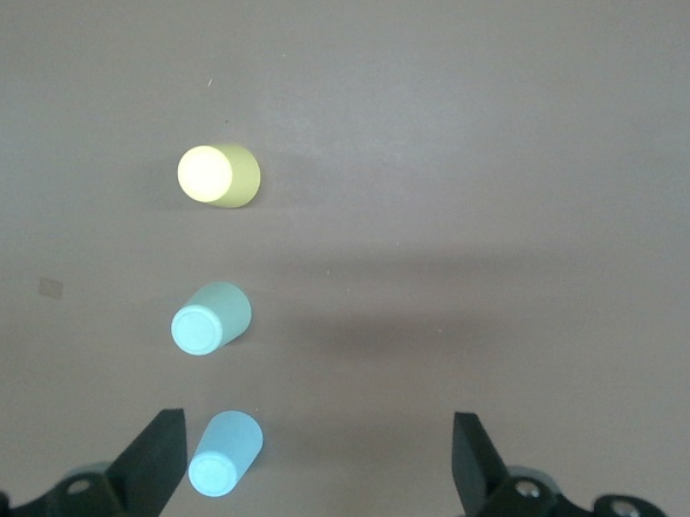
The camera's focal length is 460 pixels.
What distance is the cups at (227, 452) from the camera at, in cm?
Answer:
51.6 cm
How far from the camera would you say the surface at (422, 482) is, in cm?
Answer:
58.9 cm
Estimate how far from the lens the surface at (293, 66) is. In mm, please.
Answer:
519 mm
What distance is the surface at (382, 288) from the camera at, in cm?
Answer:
55.2 cm
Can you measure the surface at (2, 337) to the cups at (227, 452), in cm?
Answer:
34.0 cm
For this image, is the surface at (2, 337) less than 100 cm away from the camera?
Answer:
yep
